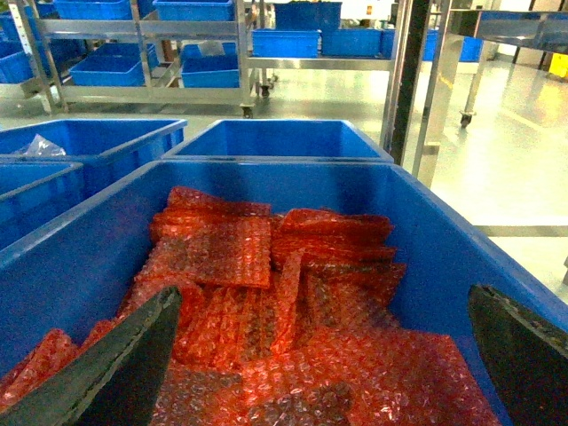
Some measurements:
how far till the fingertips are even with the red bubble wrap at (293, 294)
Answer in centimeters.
~17.3 centimeters.

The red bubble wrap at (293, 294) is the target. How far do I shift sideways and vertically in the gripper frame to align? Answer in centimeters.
Left: 0.9 centimeters, then down: 15.1 centimeters.

